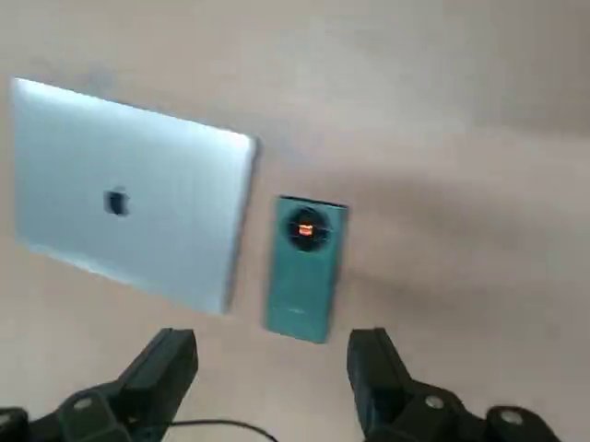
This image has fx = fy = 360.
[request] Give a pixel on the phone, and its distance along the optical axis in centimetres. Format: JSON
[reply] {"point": [303, 267], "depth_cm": 38}
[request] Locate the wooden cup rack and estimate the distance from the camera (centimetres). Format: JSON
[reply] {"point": null, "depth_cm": null}
